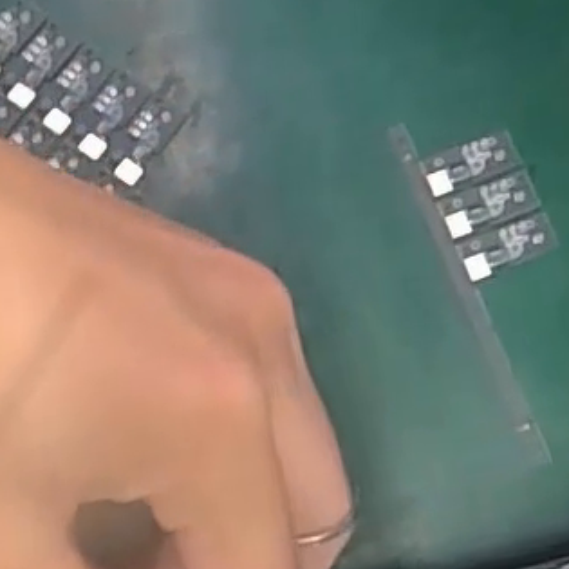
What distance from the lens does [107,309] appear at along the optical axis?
0.564 ft

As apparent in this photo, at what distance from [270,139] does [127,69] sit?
4.4 cm

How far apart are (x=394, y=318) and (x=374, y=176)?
39 mm

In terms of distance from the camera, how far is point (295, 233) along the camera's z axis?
273 mm

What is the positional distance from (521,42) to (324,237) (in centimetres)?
8.0

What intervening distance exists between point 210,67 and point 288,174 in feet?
0.121

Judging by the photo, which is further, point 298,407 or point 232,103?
point 232,103

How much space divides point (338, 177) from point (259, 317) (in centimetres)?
9.7

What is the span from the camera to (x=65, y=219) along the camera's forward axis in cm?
18.1

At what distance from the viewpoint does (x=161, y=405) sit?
6.63 inches

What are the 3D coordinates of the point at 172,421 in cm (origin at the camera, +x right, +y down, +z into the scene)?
(-1.8, 2.2, 16.9)

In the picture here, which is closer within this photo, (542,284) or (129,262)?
(129,262)

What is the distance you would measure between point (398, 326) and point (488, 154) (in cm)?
5.3

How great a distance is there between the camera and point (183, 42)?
281 mm

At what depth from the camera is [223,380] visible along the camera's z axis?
0.551 ft

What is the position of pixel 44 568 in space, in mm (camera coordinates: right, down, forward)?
(-43, 50, 187)

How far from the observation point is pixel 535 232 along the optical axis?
0.273 m

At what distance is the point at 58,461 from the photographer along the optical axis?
0.173 metres

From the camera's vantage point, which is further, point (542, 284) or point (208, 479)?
point (542, 284)

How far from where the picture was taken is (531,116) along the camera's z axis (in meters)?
0.281

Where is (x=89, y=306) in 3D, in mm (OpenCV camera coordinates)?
(-32, 4, 171)
